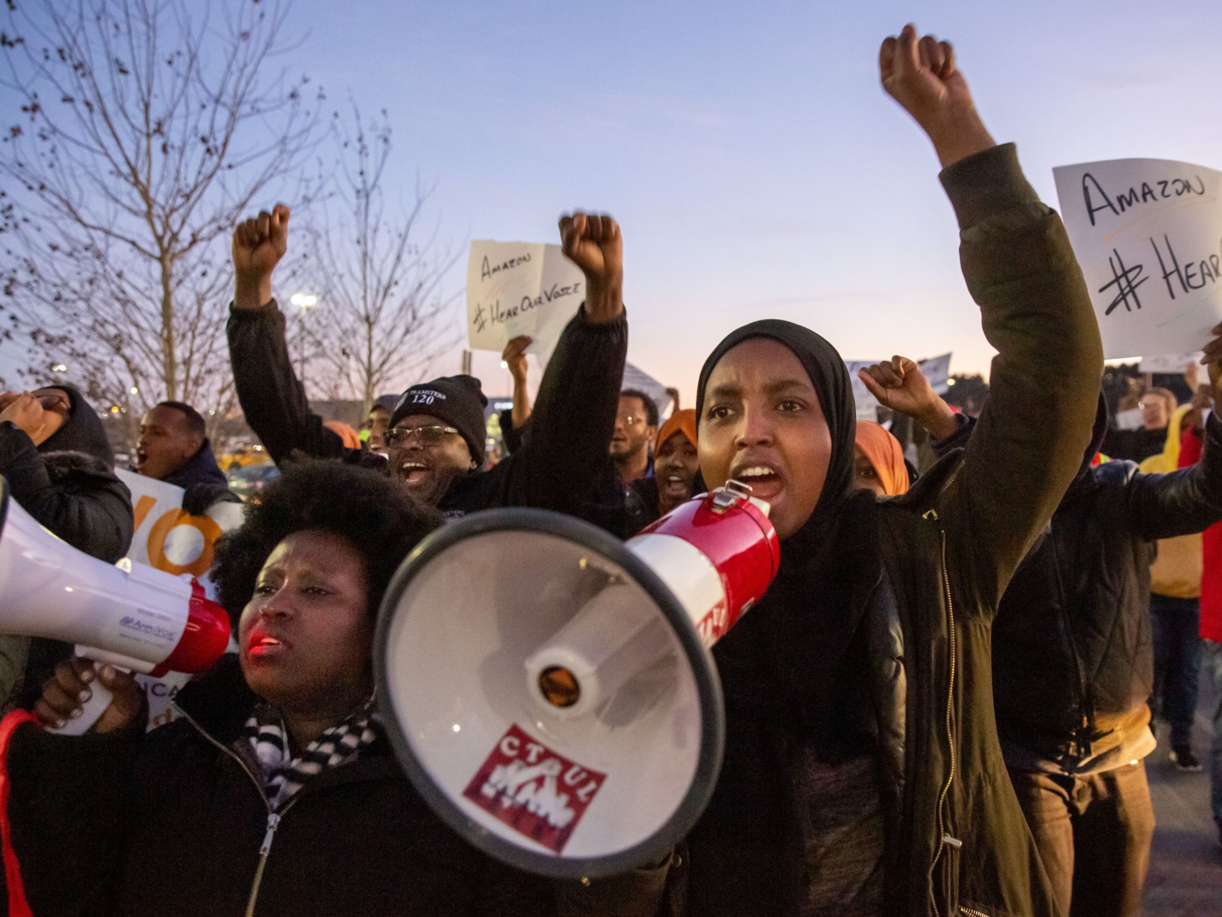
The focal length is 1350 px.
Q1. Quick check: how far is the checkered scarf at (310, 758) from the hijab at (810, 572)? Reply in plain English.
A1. The segment joining the checkered scarf at (310, 758) and the hijab at (810, 572) has a length of 0.58 m.

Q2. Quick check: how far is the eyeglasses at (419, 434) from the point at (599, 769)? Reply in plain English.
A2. The segment joining the eyeglasses at (419, 434) and the point at (599, 769) has a length of 1.30 m.

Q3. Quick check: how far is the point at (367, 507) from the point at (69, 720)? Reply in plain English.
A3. The segment joining the point at (367, 507) and the point at (69, 720) has a length of 0.41 m.

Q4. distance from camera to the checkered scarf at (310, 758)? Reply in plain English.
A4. In this image, the depth of the checkered scarf at (310, 758) is roughly 1.47 m.

